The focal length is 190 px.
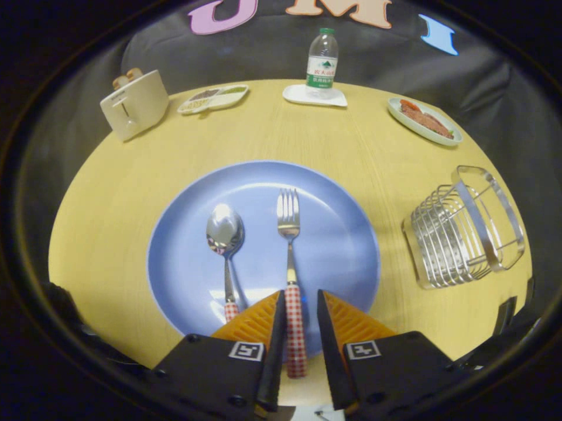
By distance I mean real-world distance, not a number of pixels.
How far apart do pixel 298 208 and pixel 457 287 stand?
0.23m

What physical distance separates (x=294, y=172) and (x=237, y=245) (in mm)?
109

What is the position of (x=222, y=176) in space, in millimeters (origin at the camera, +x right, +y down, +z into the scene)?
(-66, -44, 208)

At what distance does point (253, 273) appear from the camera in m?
0.17

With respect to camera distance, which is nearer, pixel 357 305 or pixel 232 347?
pixel 232 347

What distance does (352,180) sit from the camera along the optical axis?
0.23 metres

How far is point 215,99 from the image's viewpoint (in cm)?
36.0

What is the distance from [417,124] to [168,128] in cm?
51.2

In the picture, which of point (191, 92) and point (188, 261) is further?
point (191, 92)

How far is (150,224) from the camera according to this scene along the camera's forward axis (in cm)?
20.9

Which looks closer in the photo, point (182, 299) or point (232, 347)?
point (232, 347)

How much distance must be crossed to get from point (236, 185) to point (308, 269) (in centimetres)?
13.1

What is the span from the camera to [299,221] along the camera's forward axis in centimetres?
19.1

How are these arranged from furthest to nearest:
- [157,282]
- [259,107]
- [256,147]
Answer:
[259,107]
[256,147]
[157,282]

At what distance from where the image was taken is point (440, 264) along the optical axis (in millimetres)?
132

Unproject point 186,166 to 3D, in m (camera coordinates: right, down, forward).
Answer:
(-0.143, -0.076, 0.257)

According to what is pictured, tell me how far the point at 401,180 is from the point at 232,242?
239 millimetres

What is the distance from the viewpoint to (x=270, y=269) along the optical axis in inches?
6.70

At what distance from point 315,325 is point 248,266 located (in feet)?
0.29

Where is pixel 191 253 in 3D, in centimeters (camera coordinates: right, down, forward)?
(-9.4, 4.9, 17.8)

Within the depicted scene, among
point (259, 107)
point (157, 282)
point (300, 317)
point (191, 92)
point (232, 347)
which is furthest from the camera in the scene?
point (191, 92)

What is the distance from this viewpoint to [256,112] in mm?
327

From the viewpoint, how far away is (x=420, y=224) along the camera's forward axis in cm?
16.0
